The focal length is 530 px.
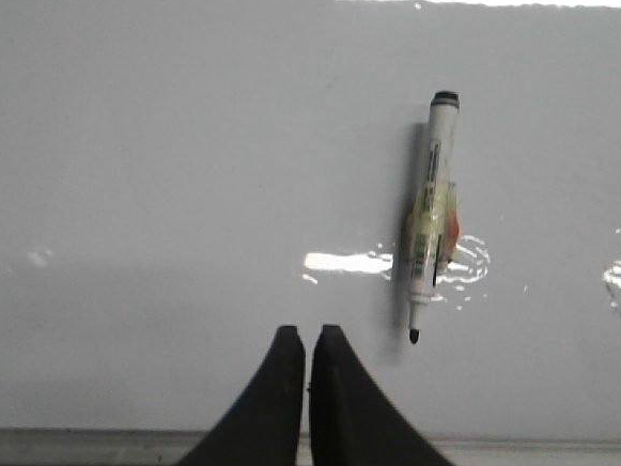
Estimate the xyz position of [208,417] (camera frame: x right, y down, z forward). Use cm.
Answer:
(-5.4, 9.9, 28.8)

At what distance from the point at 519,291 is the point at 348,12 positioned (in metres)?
0.187

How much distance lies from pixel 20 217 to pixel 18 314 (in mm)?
52

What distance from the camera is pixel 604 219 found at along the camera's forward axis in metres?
0.303

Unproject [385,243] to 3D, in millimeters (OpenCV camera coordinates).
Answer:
(42, 6, 295)

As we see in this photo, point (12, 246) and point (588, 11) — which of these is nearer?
point (12, 246)

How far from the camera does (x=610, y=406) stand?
30.0cm

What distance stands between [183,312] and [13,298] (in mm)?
89

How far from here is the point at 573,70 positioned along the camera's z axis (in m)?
0.308

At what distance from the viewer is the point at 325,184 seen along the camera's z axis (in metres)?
0.295

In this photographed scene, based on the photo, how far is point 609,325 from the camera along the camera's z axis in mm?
301

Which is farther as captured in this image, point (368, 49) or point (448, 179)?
point (368, 49)

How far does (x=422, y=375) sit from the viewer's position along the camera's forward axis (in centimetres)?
29.4

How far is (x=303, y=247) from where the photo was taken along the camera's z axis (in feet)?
0.961

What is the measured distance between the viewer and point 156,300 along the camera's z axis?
0.287 m

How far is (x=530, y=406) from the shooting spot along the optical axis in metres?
0.297

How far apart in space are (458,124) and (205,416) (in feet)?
0.701

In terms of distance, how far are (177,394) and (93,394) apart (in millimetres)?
44

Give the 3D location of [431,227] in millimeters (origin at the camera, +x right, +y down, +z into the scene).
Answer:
(62, -3, 271)

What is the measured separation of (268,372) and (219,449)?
0.022 m
